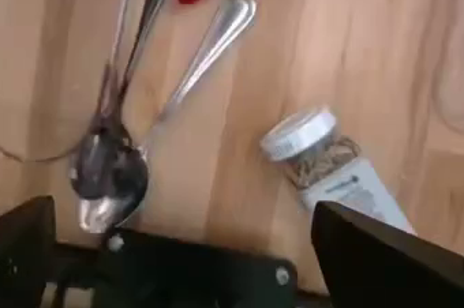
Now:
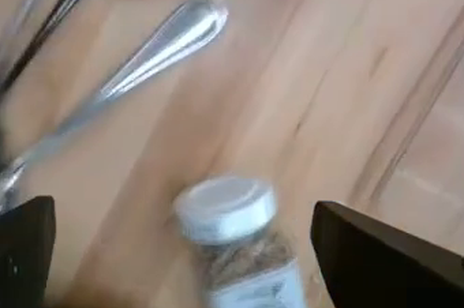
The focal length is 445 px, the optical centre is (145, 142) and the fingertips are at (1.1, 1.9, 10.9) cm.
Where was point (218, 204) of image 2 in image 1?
[289, 129]
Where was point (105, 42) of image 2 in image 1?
[177, 48]
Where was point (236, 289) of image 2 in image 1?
[323, 184]
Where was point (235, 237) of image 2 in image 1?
[308, 147]
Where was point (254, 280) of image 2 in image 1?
[335, 174]
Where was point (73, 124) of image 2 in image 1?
[170, 112]
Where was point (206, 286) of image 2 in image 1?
[300, 188]
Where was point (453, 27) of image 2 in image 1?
out of view
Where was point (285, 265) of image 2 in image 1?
[357, 157]
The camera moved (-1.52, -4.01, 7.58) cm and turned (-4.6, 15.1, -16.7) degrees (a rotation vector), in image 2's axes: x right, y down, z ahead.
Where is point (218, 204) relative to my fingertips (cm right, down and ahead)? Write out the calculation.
Same point in image 1: (289, 129)
Lens distortion: small
Corrected for the turn = (289, 129) rotated by (4.6, -15.1, 16.7) degrees = (172, 118)
Parallax in y = 118 - 204 = -86 px
Pixels from centre = 118 - 142 = -24 px
Depth = (focal length * move down - pixels from centre * move ahead) / parallax = (445 * (-4.01) - (-24) * 7.58) / (-86) = (-1784.45 - (-181.92)) / (-86) = -1602.53 / (-86) = 18.6 cm
Right of the camera = (x - centre x) * depth / focal length = (218 - 145) * 18.6 / 445 = 3.1 cm
Down from the camera = (y - centre y) * depth / focal length = (204 - 142) * 18.6 / 445 = 2.6 cm
Offset = (right, down, depth) - fingertips = (3.1, 2.6, 18.6) - (1.1, 1.9, 10.9) = (2.0, 0.7, 7.7) cm
Would closing now pinch that exact spot? no
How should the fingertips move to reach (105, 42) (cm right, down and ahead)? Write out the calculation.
Same point in image 1: (177, 48)
Lens distortion: small
Corrected for the turn = (177, 48) rotated by (4.6, -15.1, 16.7) degrees = (92, 6)
Parallax in y = 6 - 42 = -36 px
Pixels from centre = 6 - 142 = -136 px
Depth = (focal length * move down - pixels from centre * move ahead) / parallax = (445 * (-4.01) - (-136) * 7.58) / (-36) = (-1784.45 - (-1030.88)) / (-36) = -753.57 / (-36) = 20.9 cm
Right of the camera = (x - centre x) * depth / focal length = (105 - 145) * 20.9 / 445 = -1.9 cm
Down from the camera = (y - centre y) * depth / focal length = (42 - 142) * 20.9 / 445 = -4.7 cm
Offset = (right, down, depth) - fingertips = (-1.9, -4.7, 20.9) - (1.1, 1.9, 10.9) = (-3.0, -6.6, 10.0) cm
Would closing now pinch that exact spot? no
